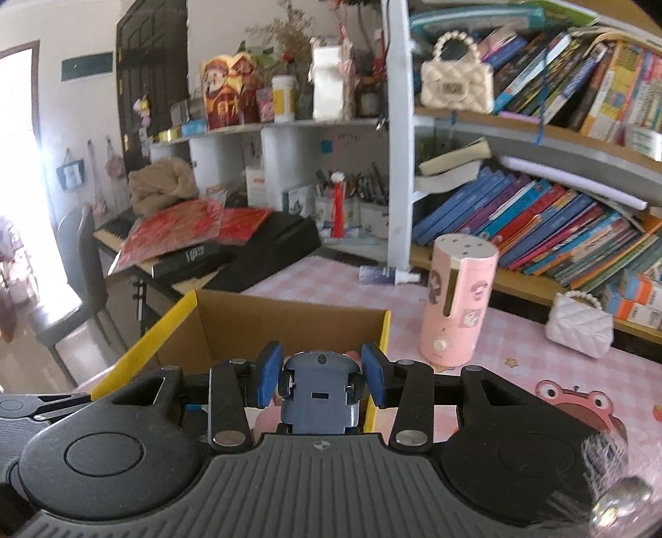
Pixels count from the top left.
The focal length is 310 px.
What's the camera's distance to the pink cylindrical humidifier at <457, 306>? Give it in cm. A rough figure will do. 33 cm
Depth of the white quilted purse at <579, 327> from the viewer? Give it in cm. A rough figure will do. 34 cm
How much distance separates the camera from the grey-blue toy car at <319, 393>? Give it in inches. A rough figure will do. 4 in
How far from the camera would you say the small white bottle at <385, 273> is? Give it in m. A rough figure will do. 0.57 m
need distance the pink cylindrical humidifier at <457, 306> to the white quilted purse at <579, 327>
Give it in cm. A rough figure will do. 24 cm
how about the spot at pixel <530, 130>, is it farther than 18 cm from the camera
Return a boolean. true
